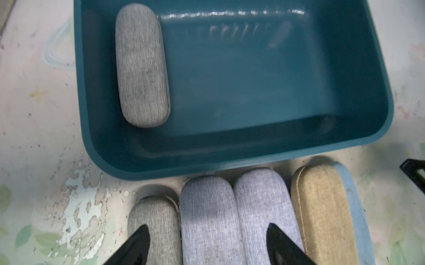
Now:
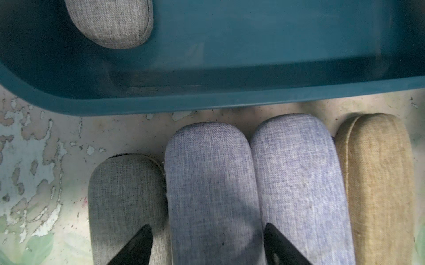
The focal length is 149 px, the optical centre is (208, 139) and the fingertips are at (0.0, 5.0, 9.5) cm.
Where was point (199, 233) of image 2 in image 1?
[202, 249]
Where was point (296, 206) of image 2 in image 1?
[263, 230]
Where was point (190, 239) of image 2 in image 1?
[196, 253]
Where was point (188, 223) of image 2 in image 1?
[194, 243]
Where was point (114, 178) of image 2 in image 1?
[146, 214]
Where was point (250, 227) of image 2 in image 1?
[234, 245]
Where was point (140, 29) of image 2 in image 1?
[163, 116]
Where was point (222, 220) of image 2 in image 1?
[216, 240]
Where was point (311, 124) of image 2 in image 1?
[269, 175]
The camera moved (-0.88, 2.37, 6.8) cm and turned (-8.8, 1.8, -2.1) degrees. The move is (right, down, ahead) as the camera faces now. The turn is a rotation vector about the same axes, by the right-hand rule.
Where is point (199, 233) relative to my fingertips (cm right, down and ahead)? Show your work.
Match in image 1: (202, 249)
Lens distortion: small, but non-square pixels can throw off triangulation
Depth by eye ~ 9.0 cm
Right of the camera ~ -0.5 cm
Down from the camera ~ 5.3 cm
From the fingertips = (right, down, depth) - fingertips = (-0.5, 5.3, 9.0) - (0.0, 5.0, 9.5) = (-0.5, 0.3, -0.5) cm
Between the fingers? yes
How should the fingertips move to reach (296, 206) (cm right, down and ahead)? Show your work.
Match in image 1: (263, 230)
Lens distortion: small
With the camera's turn undone = (263, 230) rotated by (8.8, -1.8, 2.1) degrees = (251, 202)
Disparity in x = 251 - 296 = -45 px
Pixels from centre = 251 - 208 = 43 px
Depth = (focal length * move right - pixels from centre * move ahead) / disparity = (149 * (-0.88) - 43 * 6.8) / (-45) = (-131.12 - 292.4) / (-45) = -423.52 / (-45) = 9.4 cm
Right of the camera ~ 5.6 cm
Down from the camera ~ 3.9 cm
From the fingertips = (right, down, depth) - fingertips = (5.6, 3.9, 9.4) - (0.0, 5.0, 9.5) = (5.6, -1.1, -0.1) cm
Between the fingers? no
